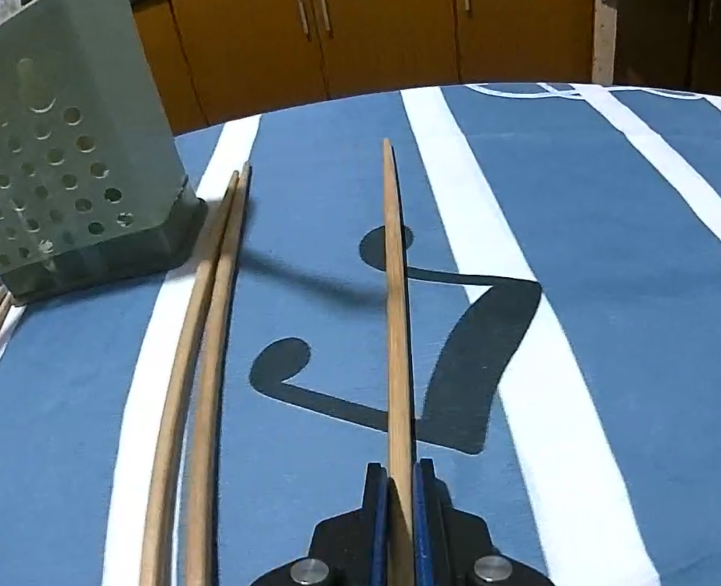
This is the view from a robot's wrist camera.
What's the depth of point (439, 69) in this frame (mm)? A rough figure will do. Just the number.
1289

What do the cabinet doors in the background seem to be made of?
The cabinet doors seem to be made of wood.

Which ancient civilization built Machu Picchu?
The Inca

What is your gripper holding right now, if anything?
My gripper is holding a thin wooden stick that looks like a chopstick.

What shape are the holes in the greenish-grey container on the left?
Most of the holes are small and round.

distance point (439, 69) and the spot at (43, 164)
(Unit: mm) A rough figure will do. Just the number.
1314

Depth of the spot at (43, 164) from the viewer (mm)? A rough figure will do. Just the number.
176

